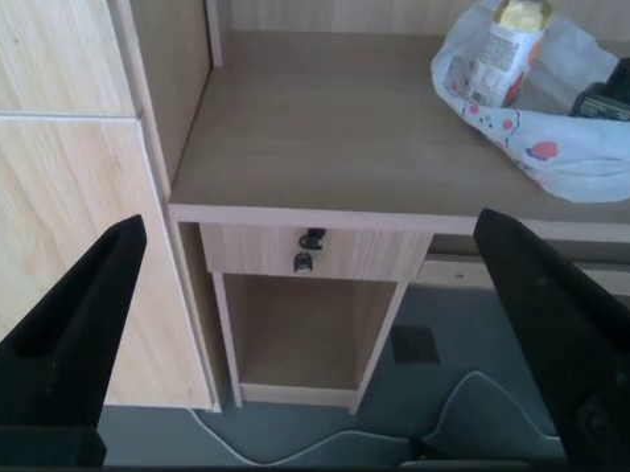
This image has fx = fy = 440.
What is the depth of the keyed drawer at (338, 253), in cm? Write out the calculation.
Real size: about 28.9 cm
Edge pixels: (204, 248), (423, 257)
Size in the image = sqrt((423 - 204)^2 + (257 - 248)^2) = 219 px
Distance from the camera = focal length * real size / size in the image = 440 * 28.9 / 219 = 58.1 cm
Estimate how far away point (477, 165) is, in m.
0.55
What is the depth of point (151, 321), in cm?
68.9
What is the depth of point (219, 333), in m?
0.87
